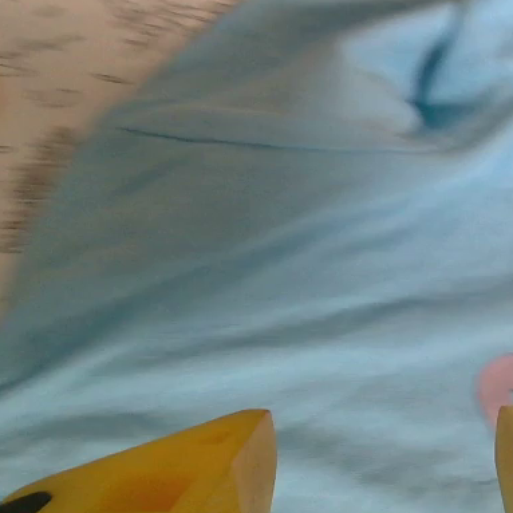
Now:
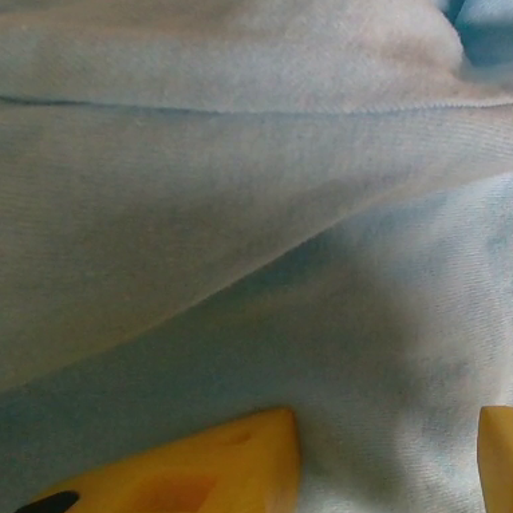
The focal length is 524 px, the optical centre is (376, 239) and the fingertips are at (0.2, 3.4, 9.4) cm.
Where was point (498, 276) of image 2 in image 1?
[443, 255]
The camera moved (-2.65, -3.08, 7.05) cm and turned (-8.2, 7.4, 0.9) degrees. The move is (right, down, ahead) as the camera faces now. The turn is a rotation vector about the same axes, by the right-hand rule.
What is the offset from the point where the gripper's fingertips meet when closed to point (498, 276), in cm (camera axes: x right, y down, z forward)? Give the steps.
Match in image 1: (443, 255)
Lens distortion: small
Corrected for the turn = (443, 255) rotated by (8.2, -7.4, -0.9) degrees = (375, 179)
Disparity in x = 375 - 498 = -123 px
Pixels from centre = 375 - 376 = -1 px
Depth = (focal length * move right - pixels from centre * move ahead) / disparity = (524 * (-2.65) - (-1) * 7.05) / (-123) = (-1388.6 - (-7.05)) / (-123) = -1381.55 / (-123) = 11.2 cm
Right of the camera = (x - centre x) * depth / focal length = (498 - 376) * 11.2 / 524 = 2.6 cm
Down from the camera = (y - centre y) * depth / focal length = (276 - 239) * 11.2 / 524 = 0.8 cm
Offset = (right, down, depth) - fingertips = (2.6, 0.8, 11.2) - (0.2, 3.4, 9.4) = (2.4, -2.6, 1.8) cm
Would closing now pinch that exact spot? no
